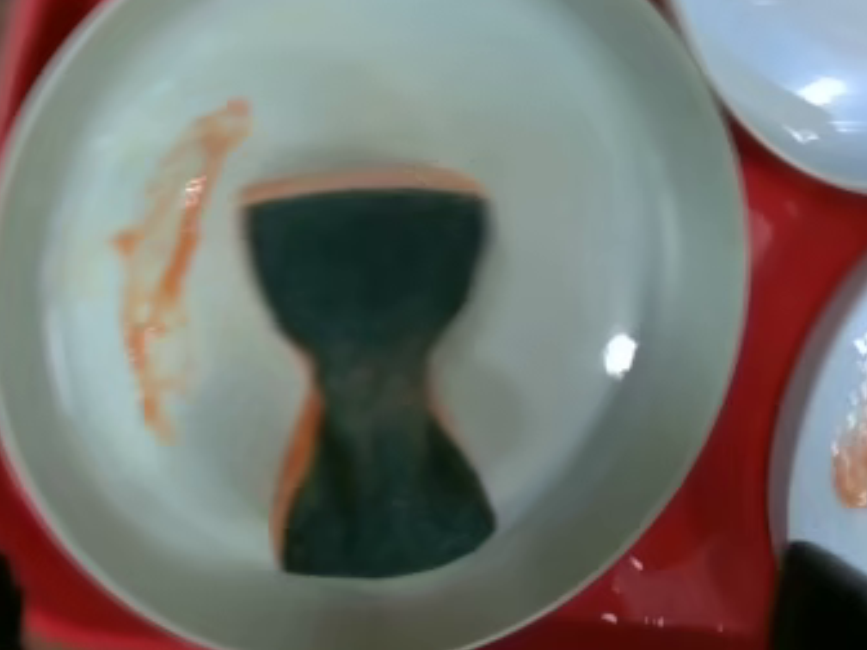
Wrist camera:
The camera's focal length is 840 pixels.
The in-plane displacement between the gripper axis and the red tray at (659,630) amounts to 8.3 cm to the right and 13.5 cm down.
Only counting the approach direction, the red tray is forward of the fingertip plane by 11.6 cm.
